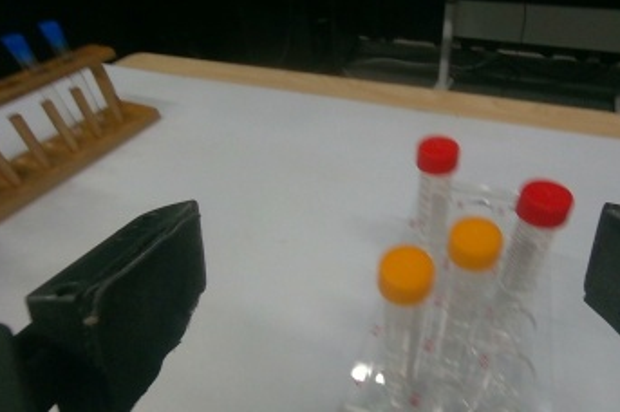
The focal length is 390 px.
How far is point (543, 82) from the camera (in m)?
1.817
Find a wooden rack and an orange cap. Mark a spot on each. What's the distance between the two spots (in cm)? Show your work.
Wooden rack: pixel (22, 176), depth ≈ 37.8 cm
Orange cap: pixel (405, 271), depth ≈ 14.1 cm
Gap in the image plane ≈ 34.3 cm
Depth gap = 37.8 - 14.1 = 23.7 cm
Straight-line distance = sqrt(gap in the image plane^2 + depth gap^2) = sqrt(34.3^2 + 23.7^2) = 41.7 cm
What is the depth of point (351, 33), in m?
2.015
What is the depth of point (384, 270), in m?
0.143
